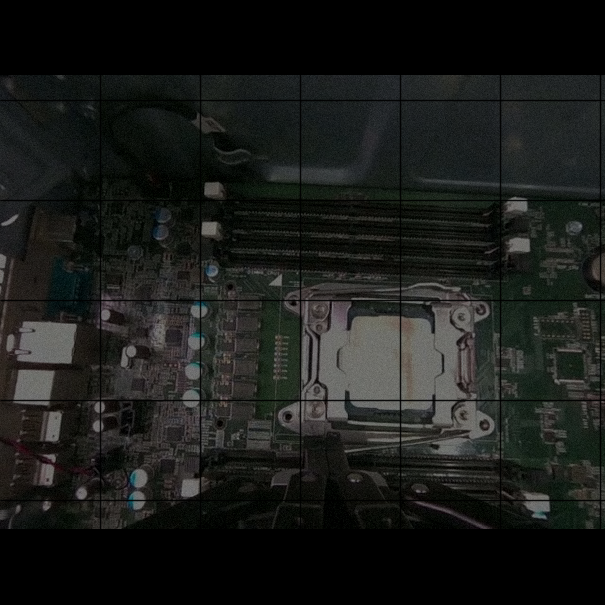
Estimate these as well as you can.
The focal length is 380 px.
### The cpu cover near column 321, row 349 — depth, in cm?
17.8 centimeters

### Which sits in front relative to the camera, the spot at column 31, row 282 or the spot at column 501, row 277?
the spot at column 31, row 282

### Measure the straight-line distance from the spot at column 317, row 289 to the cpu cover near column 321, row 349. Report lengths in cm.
3.0 centimeters

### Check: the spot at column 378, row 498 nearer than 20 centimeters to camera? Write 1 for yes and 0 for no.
1

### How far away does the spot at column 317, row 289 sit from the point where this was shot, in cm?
18.7 centimeters

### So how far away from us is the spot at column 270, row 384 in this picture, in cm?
18.0 centimeters

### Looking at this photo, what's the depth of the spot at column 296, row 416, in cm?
17.6 centimeters

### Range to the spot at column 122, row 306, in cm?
18.5 centimeters

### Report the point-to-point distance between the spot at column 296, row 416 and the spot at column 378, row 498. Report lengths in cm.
8.2 centimeters

